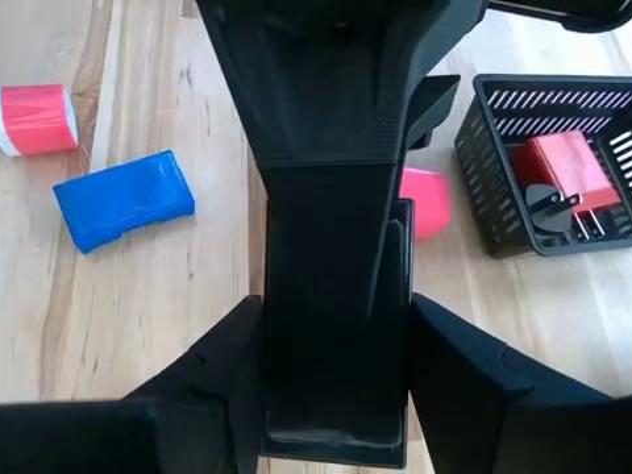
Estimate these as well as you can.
1. If the blue rectangular block at (132, 195) and the red plug block at (553, 159) exchange spots in this image, where does the red plug block at (553, 159) sit relative to the blue rectangular block at (132, 195), left or right?
Left.
2. Does the blue rectangular block at (132, 195) appear somewhere other than left of the photo's centre?
No.
3. Where would you grab the red plug block at (553, 159), its left or right side, to pull it in toward the middle of the image?
Left.
